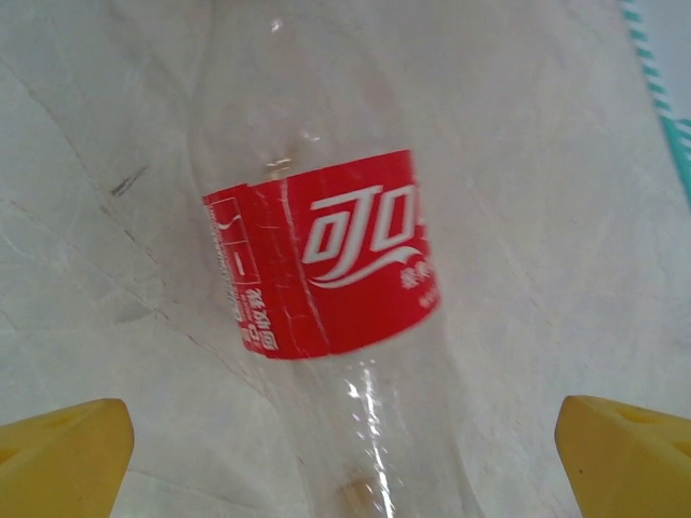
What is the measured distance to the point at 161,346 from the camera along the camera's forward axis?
14.1cm

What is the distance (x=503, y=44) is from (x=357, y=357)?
6.21 inches

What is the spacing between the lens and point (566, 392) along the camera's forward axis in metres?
0.237

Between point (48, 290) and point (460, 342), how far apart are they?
0.539ft

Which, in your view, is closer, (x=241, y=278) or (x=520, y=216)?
(x=241, y=278)

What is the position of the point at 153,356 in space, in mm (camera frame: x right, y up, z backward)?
(-62, -32, -141)

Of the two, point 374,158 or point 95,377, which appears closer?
point 374,158

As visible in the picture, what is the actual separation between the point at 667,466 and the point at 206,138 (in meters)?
0.142

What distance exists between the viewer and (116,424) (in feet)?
0.288

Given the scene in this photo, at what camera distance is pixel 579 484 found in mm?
85

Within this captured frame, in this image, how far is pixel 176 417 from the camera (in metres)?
0.145

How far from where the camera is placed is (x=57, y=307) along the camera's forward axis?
12.7cm

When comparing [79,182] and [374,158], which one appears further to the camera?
[79,182]

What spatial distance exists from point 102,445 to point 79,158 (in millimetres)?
86

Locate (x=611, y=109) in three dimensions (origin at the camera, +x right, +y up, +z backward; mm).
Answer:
(152, 84, -234)

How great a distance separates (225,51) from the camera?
14.2cm

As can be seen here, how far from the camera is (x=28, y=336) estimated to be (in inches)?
4.90
